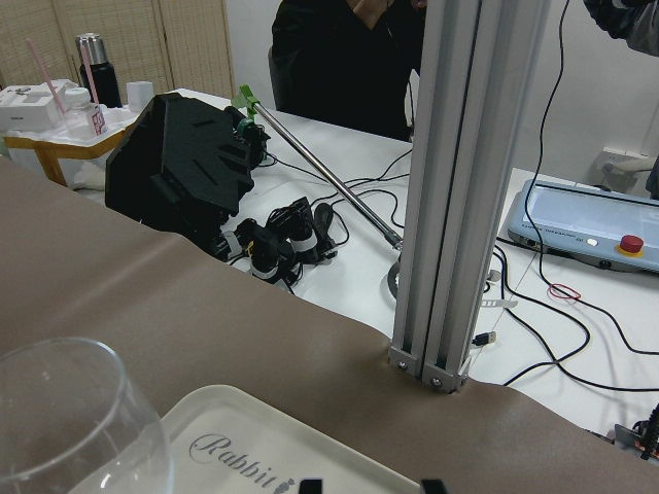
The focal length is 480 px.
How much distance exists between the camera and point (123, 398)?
0.178 meters

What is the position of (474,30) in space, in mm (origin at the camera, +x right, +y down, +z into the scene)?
(80, -120, 265)

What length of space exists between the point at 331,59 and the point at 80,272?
0.902 meters

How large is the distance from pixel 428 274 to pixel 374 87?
3.300 feet

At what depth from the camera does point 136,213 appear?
724 mm

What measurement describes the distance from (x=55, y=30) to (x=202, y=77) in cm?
71.2

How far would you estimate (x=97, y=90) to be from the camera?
3.385 ft

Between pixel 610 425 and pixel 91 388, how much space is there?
0.526 meters

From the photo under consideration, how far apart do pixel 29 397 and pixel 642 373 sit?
62.7cm

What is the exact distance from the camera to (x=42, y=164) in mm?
904

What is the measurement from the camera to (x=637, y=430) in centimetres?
48.7

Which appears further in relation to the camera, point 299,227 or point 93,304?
point 299,227

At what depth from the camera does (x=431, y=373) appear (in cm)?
41.0

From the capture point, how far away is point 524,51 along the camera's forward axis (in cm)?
25.8

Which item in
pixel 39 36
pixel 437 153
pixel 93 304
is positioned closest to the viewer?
pixel 437 153

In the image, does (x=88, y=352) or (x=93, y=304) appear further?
(x=93, y=304)

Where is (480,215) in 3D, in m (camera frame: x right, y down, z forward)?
(0.101, -0.020, 0.321)

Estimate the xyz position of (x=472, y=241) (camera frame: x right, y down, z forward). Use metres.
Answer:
(0.099, -0.003, 0.335)

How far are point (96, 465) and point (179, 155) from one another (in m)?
0.612

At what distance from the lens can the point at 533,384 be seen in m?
0.555

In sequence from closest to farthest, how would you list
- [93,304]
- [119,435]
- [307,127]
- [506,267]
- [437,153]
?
1. [119,435]
2. [437,153]
3. [93,304]
4. [506,267]
5. [307,127]

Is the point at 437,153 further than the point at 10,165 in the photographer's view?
No

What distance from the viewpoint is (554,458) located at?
364 mm
